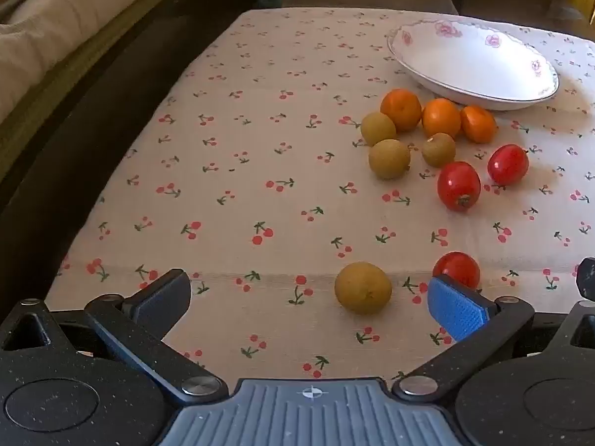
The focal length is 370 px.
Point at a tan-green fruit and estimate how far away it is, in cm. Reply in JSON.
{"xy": [363, 287], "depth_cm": 17.9}
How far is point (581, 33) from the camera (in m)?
0.933
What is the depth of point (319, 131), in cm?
29.4
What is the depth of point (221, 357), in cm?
17.4
